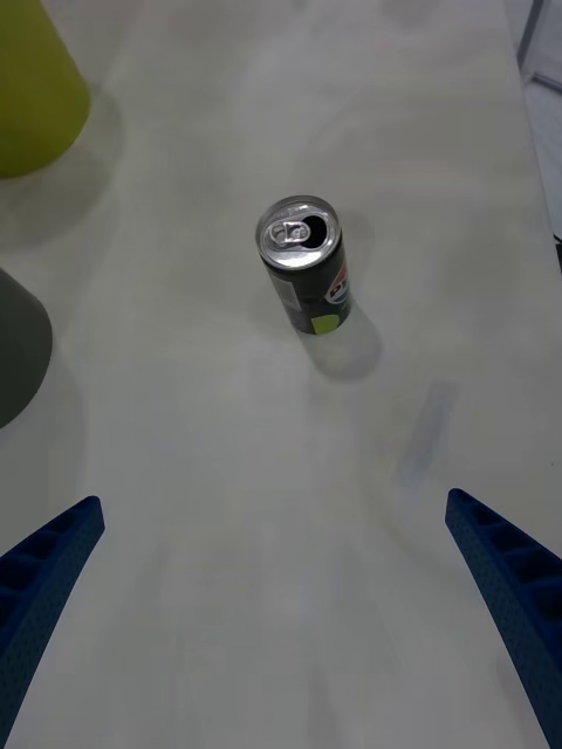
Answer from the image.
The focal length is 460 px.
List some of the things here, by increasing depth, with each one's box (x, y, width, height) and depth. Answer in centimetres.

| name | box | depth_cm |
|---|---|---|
| black soda can | [255, 195, 96, 140] | 27.2 |
| yellow-green cup | [0, 0, 89, 177] | 44.2 |

